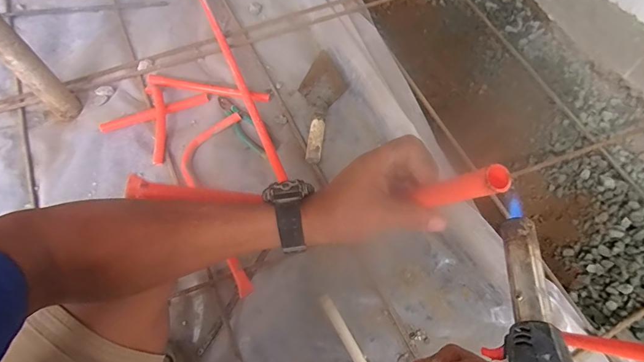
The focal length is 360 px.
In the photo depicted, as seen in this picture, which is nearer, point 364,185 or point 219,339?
point 364,185

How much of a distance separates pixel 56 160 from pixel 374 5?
0.947m

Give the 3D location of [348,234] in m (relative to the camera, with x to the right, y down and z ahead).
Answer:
(0.024, 0.049, 0.335)

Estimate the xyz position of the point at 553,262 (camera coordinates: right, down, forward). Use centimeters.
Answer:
(49.6, 17.5, 78.7)

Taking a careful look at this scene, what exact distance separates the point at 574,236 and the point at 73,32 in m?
1.375

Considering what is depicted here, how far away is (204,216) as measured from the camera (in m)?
0.330

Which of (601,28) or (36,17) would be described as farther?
(36,17)

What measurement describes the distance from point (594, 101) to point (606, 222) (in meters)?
0.339

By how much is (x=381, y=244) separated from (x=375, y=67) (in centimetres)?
44.2

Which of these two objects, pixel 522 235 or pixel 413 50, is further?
pixel 413 50

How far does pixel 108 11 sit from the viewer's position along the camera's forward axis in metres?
1.034

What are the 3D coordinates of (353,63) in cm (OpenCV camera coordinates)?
(8.0, -29.9, 92.0)

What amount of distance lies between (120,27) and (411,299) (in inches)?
41.20

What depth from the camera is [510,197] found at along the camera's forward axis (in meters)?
0.842

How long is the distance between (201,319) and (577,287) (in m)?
0.762

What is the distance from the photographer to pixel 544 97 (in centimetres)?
90.8

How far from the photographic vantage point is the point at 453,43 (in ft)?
3.407

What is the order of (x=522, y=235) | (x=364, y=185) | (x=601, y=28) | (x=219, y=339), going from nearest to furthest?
(x=522, y=235), (x=364, y=185), (x=219, y=339), (x=601, y=28)

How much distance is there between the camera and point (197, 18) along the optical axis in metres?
1.004

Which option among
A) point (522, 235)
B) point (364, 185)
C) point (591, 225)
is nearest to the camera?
point (522, 235)

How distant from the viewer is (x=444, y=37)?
1058 mm

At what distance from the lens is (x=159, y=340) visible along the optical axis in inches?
15.58

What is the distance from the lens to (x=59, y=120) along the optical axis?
0.895 meters
